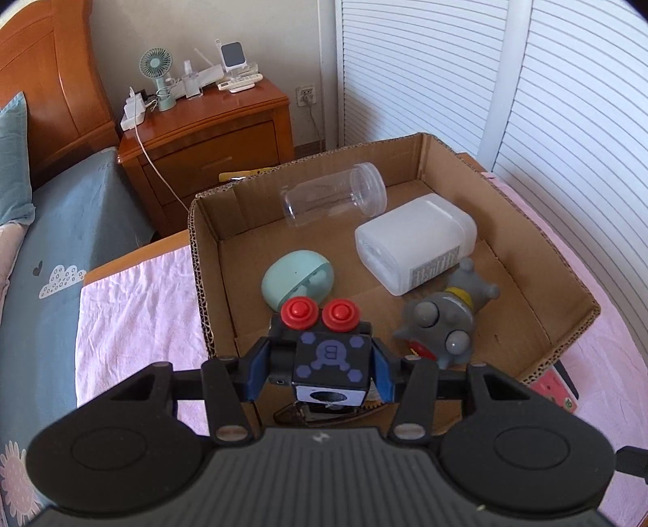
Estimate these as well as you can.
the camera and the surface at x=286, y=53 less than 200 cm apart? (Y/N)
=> Y
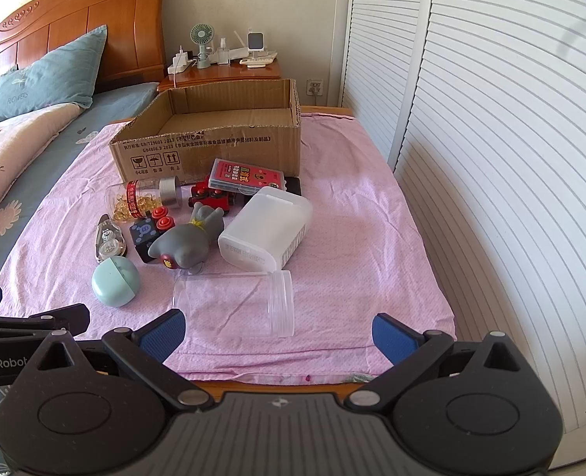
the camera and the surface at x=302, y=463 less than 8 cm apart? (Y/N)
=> Y
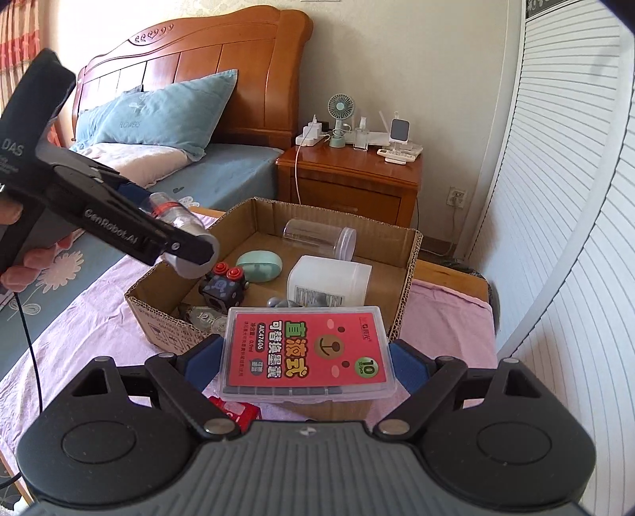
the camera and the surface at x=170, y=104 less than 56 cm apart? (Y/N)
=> N
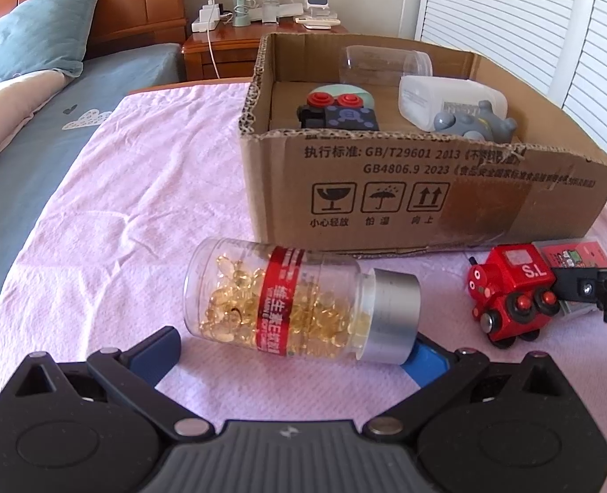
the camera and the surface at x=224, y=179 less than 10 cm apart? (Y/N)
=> N
